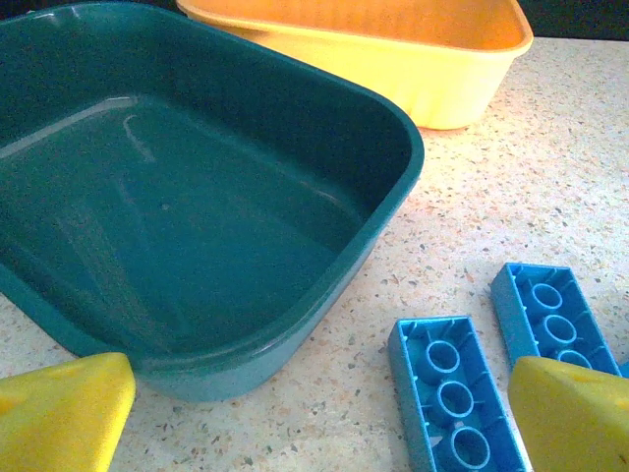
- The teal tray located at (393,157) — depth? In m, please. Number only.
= 0.182
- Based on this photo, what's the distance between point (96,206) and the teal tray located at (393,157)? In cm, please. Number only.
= 16.5
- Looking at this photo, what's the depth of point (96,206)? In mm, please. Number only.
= 215
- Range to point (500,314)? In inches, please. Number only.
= 7.0
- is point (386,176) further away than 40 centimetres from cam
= nope
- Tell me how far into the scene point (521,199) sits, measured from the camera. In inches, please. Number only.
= 9.6
